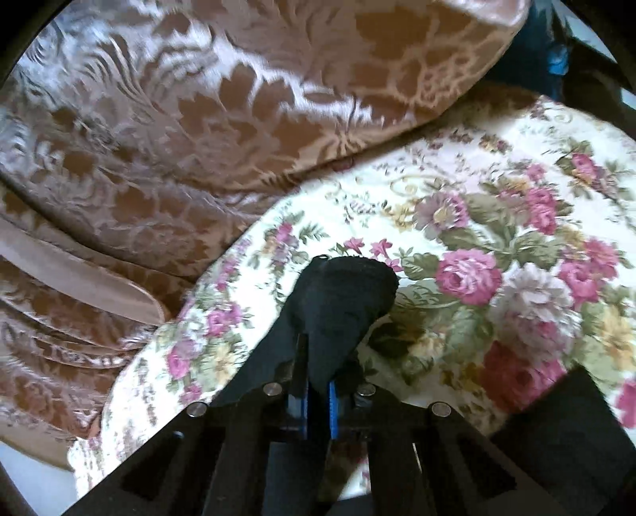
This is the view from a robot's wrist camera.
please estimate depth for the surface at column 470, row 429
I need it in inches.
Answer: 2.2 inches
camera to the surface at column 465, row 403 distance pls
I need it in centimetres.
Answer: 12.4 centimetres
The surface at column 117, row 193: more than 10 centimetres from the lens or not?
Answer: Yes
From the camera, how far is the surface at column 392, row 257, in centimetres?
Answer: 20.8 centimetres
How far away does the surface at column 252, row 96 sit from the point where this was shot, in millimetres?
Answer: 190 millimetres
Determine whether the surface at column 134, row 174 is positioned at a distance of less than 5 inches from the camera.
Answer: No
